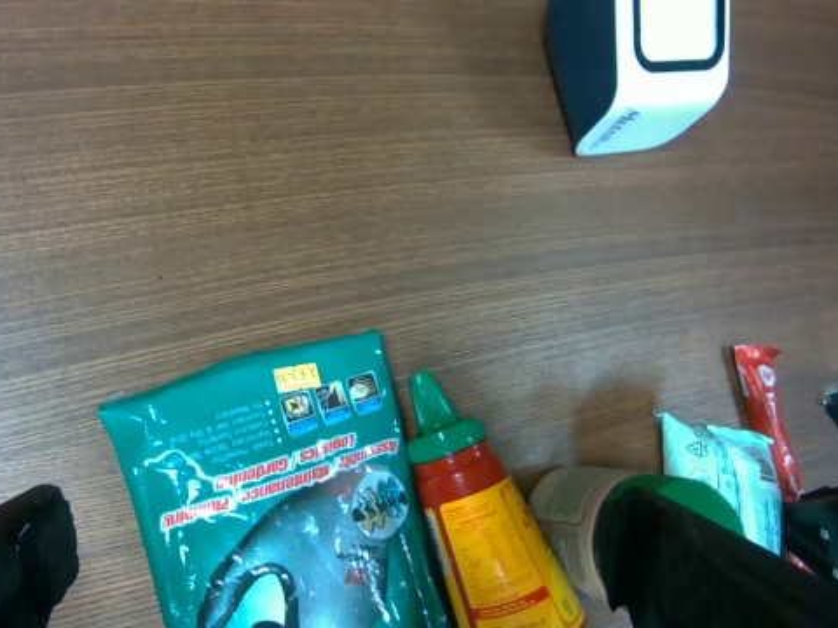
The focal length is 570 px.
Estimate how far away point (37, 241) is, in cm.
27.1
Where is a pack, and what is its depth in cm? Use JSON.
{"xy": [261, 447], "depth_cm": 26.2}
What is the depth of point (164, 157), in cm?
29.6
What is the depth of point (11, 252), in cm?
26.7
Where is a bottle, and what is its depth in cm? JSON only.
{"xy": [501, 569], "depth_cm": 25.5}
